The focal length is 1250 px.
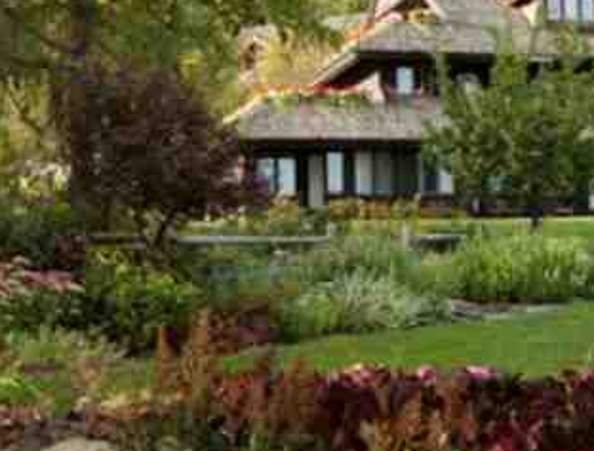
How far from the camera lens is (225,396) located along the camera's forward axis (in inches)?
171

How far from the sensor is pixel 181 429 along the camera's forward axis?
4292mm

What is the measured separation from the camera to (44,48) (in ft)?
28.8

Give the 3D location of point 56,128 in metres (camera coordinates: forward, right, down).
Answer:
(10.36, -1.96, -0.79)

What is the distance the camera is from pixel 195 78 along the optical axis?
32.2 ft

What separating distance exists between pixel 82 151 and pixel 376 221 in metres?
3.34

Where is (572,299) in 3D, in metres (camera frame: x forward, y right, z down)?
(10.23, 2.27, 0.62)

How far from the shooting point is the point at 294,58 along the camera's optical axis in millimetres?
8600

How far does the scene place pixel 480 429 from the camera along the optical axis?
4.13 m

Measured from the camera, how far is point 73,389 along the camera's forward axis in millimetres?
6621

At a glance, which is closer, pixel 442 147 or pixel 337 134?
pixel 337 134

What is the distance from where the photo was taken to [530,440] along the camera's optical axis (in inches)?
154

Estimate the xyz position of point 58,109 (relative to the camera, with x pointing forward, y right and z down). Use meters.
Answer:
(9.89, -1.85, -0.91)

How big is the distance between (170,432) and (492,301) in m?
6.51

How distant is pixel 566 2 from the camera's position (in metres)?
11.4

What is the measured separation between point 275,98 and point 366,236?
3281mm

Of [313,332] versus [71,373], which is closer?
[71,373]

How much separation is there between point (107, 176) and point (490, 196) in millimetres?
5760

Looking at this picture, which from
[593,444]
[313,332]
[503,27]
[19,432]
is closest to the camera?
[593,444]

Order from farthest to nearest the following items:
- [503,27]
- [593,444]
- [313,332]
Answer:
[503,27], [313,332], [593,444]

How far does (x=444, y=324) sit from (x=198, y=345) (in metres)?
4.88

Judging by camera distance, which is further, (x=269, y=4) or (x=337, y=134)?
(x=337, y=134)

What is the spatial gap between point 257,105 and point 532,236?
2945mm
